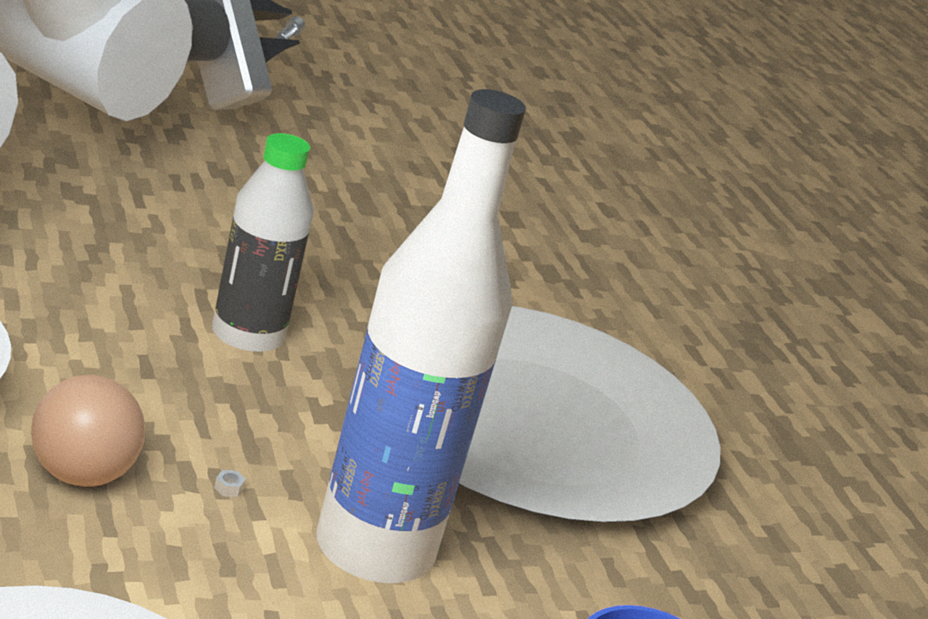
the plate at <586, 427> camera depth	115.1 cm
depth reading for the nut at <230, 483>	98.5 cm
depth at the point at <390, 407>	89.5 cm
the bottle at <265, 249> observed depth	109.5 cm
